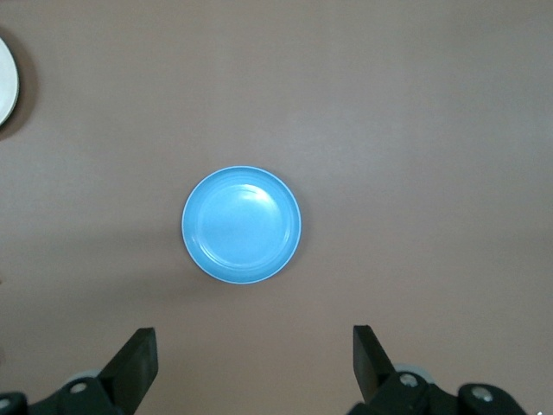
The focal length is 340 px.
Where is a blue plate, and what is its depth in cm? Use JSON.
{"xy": [240, 225], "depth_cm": 57.2}
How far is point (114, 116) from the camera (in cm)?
55.7
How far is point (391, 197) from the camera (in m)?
0.587
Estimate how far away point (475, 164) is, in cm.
58.8
